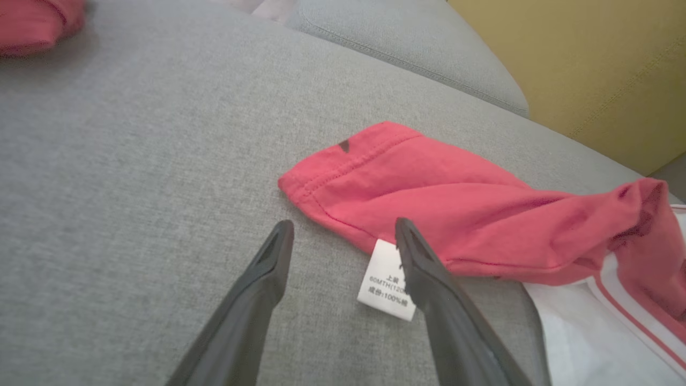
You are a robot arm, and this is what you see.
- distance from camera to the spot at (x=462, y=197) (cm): 13.9
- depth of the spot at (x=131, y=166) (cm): 12.2
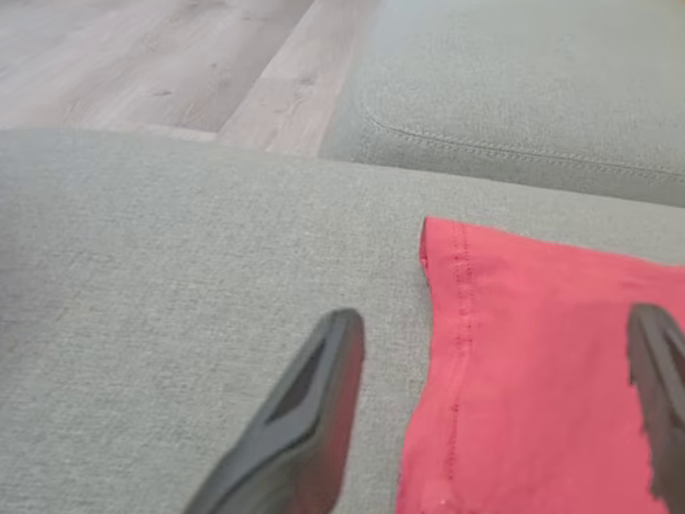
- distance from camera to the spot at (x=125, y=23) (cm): 179.4
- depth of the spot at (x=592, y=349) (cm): 24.7
